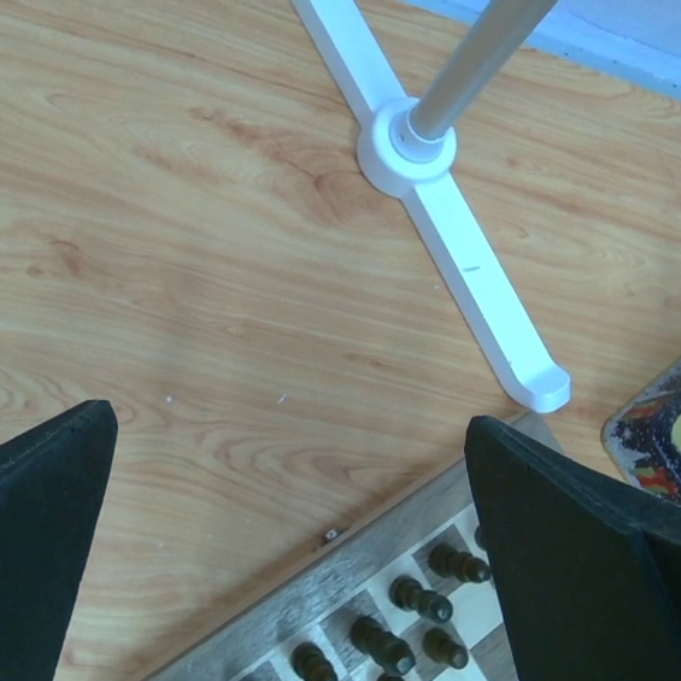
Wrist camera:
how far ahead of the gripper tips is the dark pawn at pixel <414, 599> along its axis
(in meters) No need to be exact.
The dark pawn at pixel <414, 599> is 0.02 m ahead.
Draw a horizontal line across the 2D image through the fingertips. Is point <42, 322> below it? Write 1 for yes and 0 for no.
0.
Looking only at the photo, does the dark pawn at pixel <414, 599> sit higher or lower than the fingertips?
In the photo, the dark pawn at pixel <414, 599> appears lower than the fingertips.
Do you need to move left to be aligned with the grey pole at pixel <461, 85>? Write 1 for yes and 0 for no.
0
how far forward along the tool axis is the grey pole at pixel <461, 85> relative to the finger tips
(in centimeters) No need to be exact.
Approximately 22 cm.
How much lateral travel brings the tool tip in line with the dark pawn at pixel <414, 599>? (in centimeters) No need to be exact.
Estimate: 6 cm to the right.
